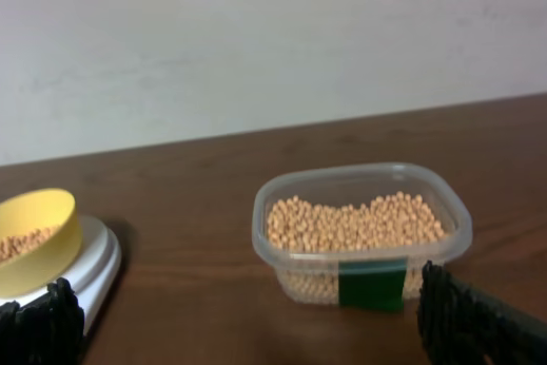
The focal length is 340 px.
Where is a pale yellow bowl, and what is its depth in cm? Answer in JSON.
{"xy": [40, 209], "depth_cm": 36.7}
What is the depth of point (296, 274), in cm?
25.9
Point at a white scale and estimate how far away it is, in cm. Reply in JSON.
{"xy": [92, 270], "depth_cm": 32.3}
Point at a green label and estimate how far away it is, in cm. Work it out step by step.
Position in the image: (371, 290)
Endpoints: (338, 284), (403, 284)
Size in the image = 403 - 338 = 65 px
True size ≈ 4.6 cm
Distance from the camera = focal length · true size / size in the image = 340 · 4.6 / 65 = 24.1 cm
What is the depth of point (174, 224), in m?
0.422
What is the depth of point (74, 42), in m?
0.557
